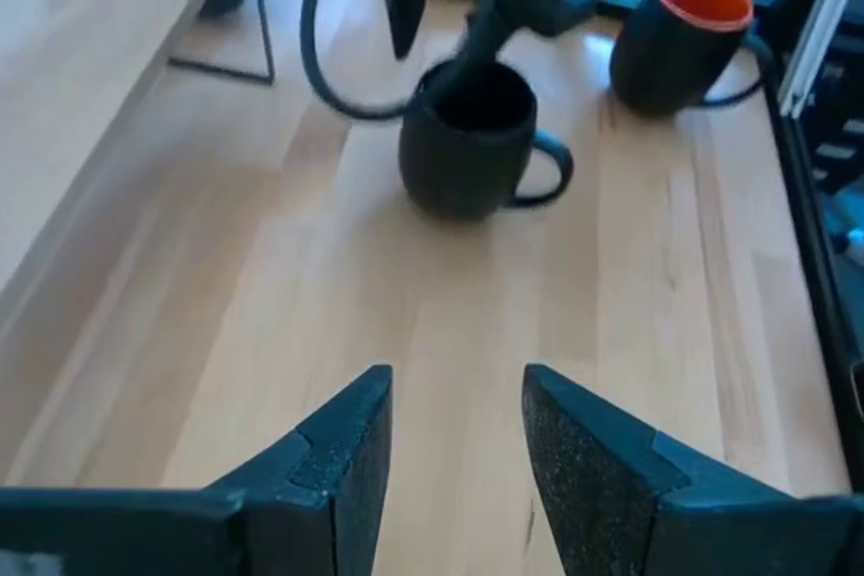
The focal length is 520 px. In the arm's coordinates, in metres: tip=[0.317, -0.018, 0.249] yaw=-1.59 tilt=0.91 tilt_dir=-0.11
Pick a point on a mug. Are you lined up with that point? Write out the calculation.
Mug: at (469, 135)
Going straight down, the gripper lands at: (379, 537)
Error right in the picture: about 0.047 m
Error up in the picture: about 0.238 m
Picture right, in the arm's axes = (cos(yaw), sin(yaw)) = (cos(-1.59), sin(-1.59)) = (-0.019, -1.000)
Picture up, in the arm's axes = (-sin(yaw), cos(yaw)) = (1.000, -0.019)
Move = error right * picture right + error up * picture up = 0.047 * (-0.019, -1.000) + 0.238 * (1.000, -0.019) = (0.237, -0.052) m
Target = tip + move = (0.317, -0.018) + (0.237, -0.052) = (0.554, -0.070) m
Distance to move = sqrt(0.237^2 + (-0.052)^2) = 0.243 m
Lined up (within 0.02 m)? 0.243 >= 0.02, so no
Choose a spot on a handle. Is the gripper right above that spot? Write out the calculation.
Handle: at (554, 144)
Going straight down, the gripper lands at: (379, 537)
Error right in the picture: about 0.135 m
Error up in the picture: about 0.295 m
Picture right, in the arm's axes = (cos(yaw), sin(yaw)) = (cos(-1.59), sin(-1.59)) = (-0.019, -1.000)
Picture up, in the arm's axes = (-sin(yaw), cos(yaw)) = (1.000, -0.019)
Move = error right * picture right + error up * picture up = 0.135 * (-0.019, -1.000) + 0.295 * (1.000, -0.019) = (0.292, -0.141) m
Target = tip + move = (0.317, -0.018) + (0.292, -0.141) = (0.609, -0.159) m
Distance to move = sqrt(0.292^2 + (-0.141)^2) = 0.324 m
Lined up (within 0.02 m)? 0.324 >= 0.02, so no
